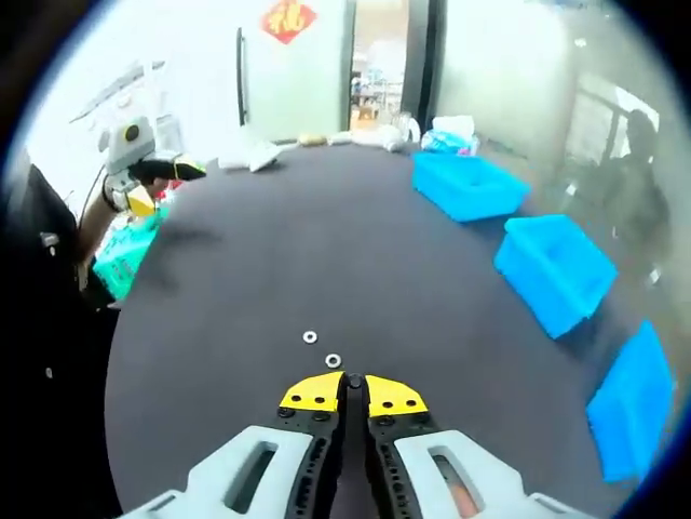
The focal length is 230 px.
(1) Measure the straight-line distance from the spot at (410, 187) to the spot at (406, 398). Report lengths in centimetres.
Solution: 31.9 cm.
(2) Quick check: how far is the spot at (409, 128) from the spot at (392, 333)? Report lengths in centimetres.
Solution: 61.5 cm.
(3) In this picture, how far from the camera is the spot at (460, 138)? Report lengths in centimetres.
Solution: 44.2 cm.
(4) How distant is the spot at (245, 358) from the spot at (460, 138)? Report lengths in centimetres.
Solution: 57.7 cm.
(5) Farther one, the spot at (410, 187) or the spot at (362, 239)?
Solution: The spot at (410, 187).
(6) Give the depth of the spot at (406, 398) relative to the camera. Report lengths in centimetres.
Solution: 8.0 cm.
